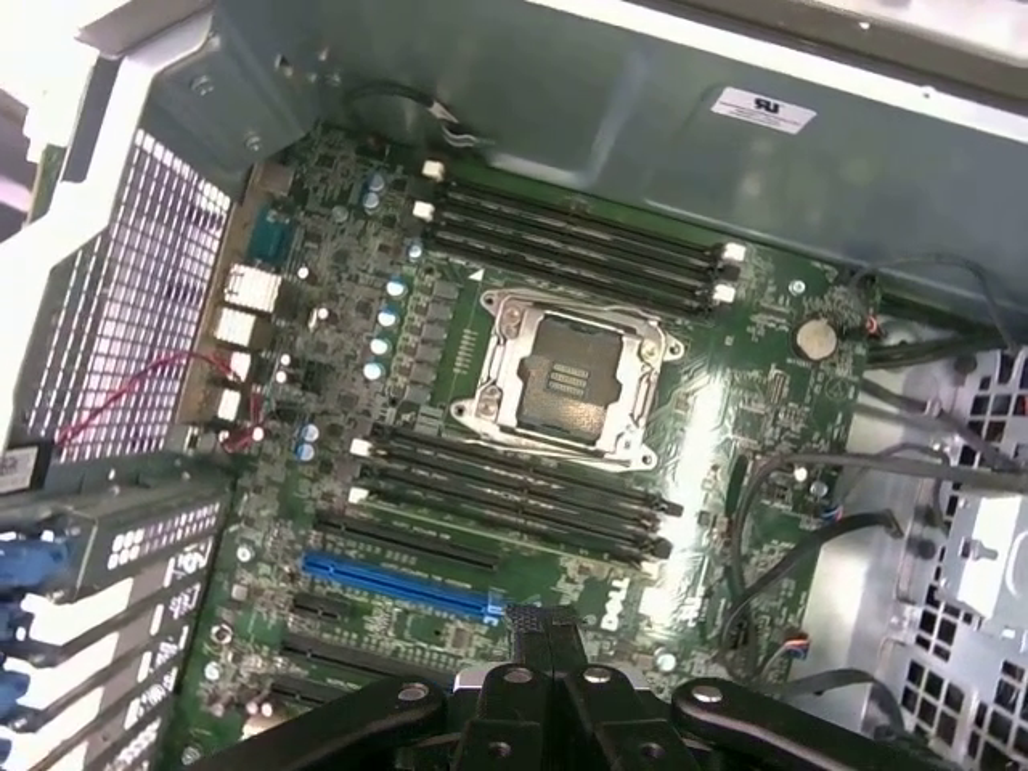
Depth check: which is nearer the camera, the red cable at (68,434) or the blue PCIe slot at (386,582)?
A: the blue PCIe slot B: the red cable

B

